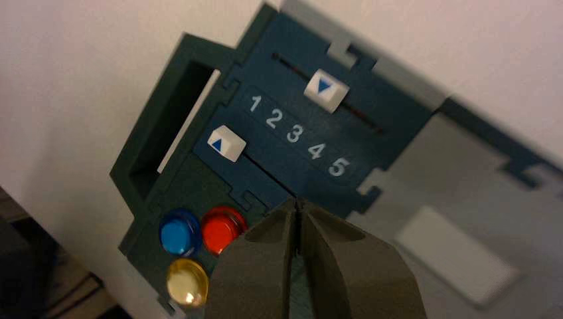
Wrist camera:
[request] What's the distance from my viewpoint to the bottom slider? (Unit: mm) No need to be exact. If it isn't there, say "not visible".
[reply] Somewhere near 154 mm.
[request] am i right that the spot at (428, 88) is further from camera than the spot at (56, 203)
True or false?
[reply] False.
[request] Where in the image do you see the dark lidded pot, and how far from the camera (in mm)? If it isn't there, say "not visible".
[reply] not visible
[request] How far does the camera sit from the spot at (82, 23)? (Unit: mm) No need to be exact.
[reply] 317 mm, roughly.
